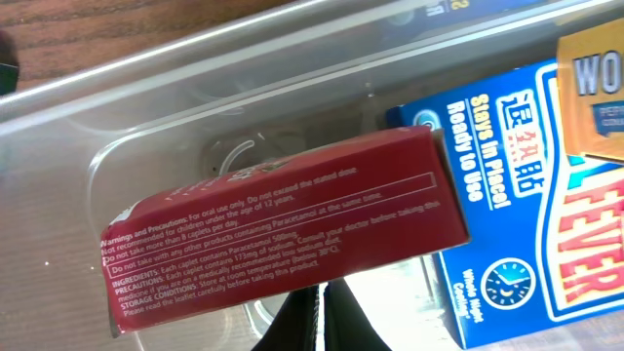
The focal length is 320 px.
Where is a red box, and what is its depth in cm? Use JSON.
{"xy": [330, 213], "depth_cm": 7.0}
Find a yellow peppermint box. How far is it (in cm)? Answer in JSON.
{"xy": [590, 50], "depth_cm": 9.5}
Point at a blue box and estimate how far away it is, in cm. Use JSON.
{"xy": [533, 278], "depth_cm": 12.0}
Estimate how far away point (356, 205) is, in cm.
7.0
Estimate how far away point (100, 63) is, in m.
0.141
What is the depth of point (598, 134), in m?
0.097
